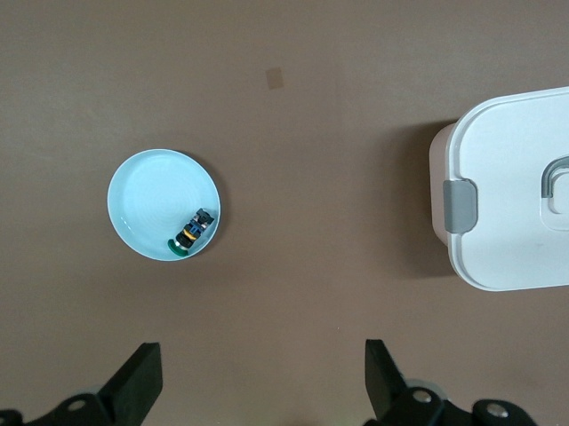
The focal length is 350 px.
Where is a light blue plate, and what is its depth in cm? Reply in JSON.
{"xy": [158, 188], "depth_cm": 56.4}
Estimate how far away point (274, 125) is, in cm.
53.9
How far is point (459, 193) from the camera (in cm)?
40.6
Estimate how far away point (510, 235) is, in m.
0.413
